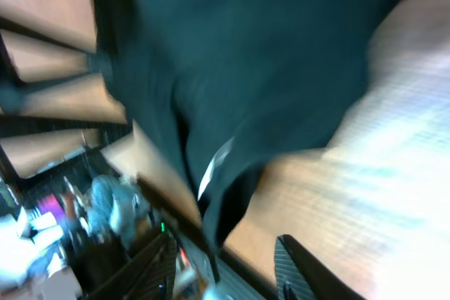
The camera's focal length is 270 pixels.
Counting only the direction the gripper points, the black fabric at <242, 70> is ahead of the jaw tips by 8.0 centimetres.
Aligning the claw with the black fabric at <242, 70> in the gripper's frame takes 0.9 centimetres to the right and 4.9 centimetres up.
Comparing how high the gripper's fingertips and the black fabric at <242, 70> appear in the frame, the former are lower.
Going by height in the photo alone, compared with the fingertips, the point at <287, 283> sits lower.
